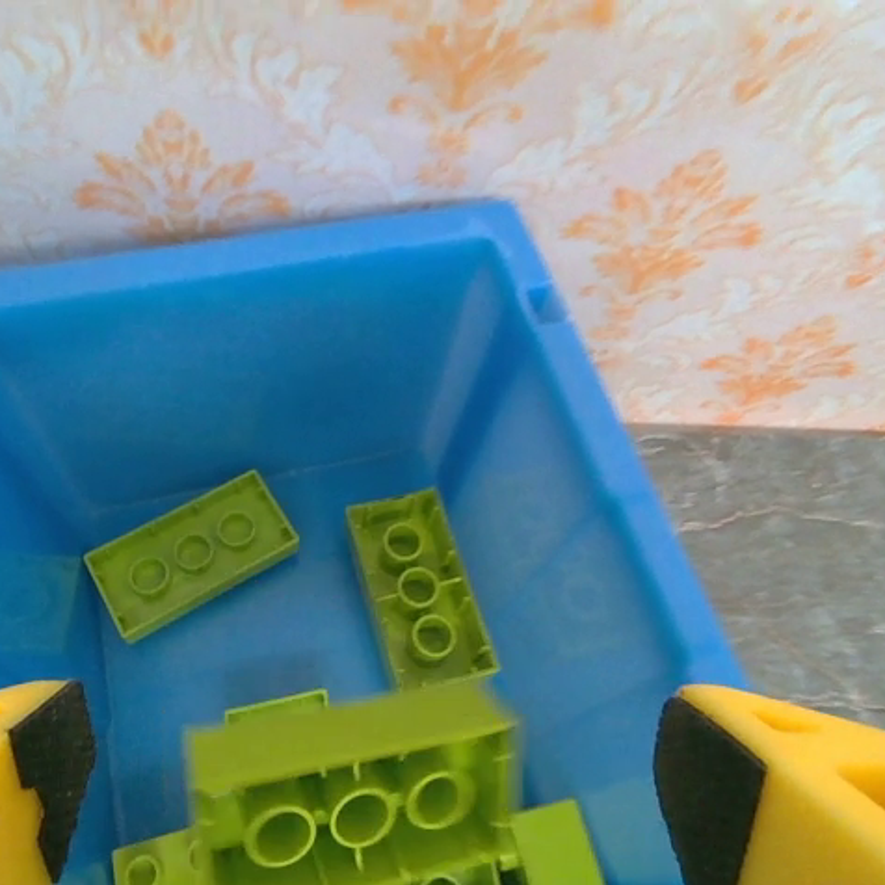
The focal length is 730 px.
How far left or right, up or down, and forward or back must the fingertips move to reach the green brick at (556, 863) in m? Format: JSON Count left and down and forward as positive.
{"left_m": -0.048, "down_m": 0.108, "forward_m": 0.055}
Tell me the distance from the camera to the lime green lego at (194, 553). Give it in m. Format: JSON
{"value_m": 0.244}
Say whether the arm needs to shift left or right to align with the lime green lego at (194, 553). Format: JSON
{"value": "left"}
